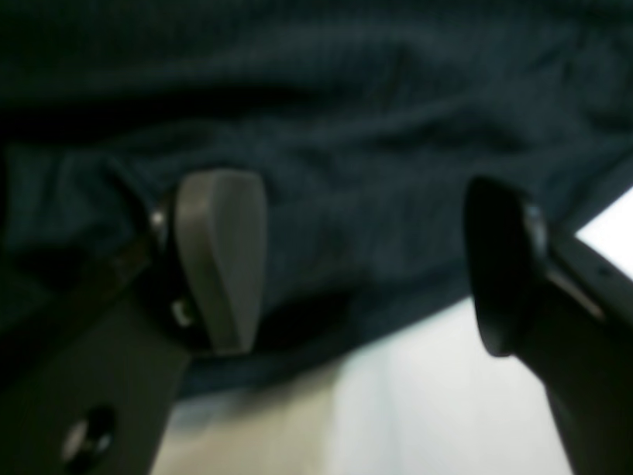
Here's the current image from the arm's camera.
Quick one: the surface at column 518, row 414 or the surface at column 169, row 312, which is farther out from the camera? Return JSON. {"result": "surface at column 518, row 414"}
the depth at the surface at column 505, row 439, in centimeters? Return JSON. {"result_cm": 14.8}
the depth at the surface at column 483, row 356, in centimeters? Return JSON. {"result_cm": 15.3}
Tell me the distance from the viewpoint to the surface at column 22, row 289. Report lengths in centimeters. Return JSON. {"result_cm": 15.9}
